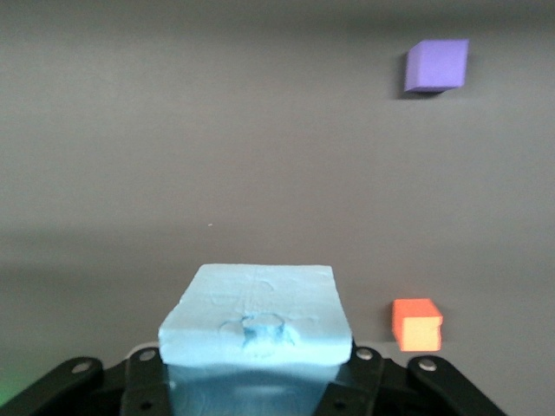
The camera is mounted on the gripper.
Operator: What's the camera's distance to the orange block near [416, 324]? Use a full sentence.
Robot: The range from the camera to the orange block near [416, 324] is 54 centimetres.
Operator: the point at [438, 85] vs the point at [535, 390], which is further away
Use a full sentence.
Robot: Checking the point at [438, 85] against the point at [535, 390], the farther from the camera turns out to be the point at [535, 390].
Operator: Tell me whether the point at [486, 306] is closer to the camera than the point at [309, 297].
Robot: no
Operator: How far apart are the point at [124, 185] and the orange block near [416, 324] in real space, point to point? Use a full sentence.
Robot: Between the point at [124, 185] and the orange block near [416, 324], the distance is 54 centimetres.
Operator: Along the viewing direction, how far away is the point at [47, 263]? Use a full sentence.
Robot: In this image, the depth of the point at [47, 263] is roughly 63 centimetres.
Operator: how far is the point at [438, 85] from the point at [535, 390] in real life
Use a full sentence.
Robot: The straight-line distance between the point at [535, 390] and the point at [438, 85] is 59 centimetres.
Operator: Tell me the distance between the camera and the point at [85, 336]. Use a full sentence.
Robot: The camera sees the point at [85, 336] at a depth of 66 centimetres.
Operator: Could you check if the point at [124, 185] is closer to the camera than 100 centimetres?
Robot: yes
